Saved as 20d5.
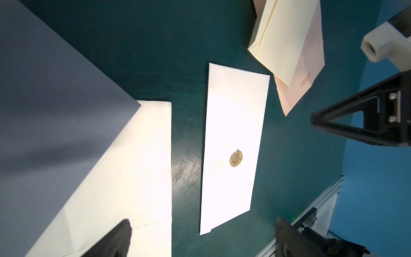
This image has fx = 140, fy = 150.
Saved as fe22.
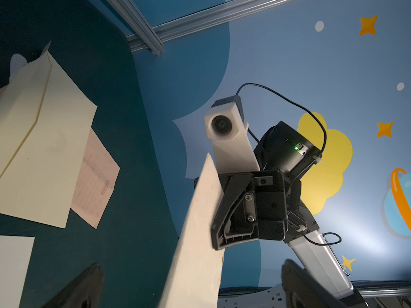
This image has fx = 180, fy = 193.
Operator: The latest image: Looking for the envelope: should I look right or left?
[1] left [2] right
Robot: [1] left
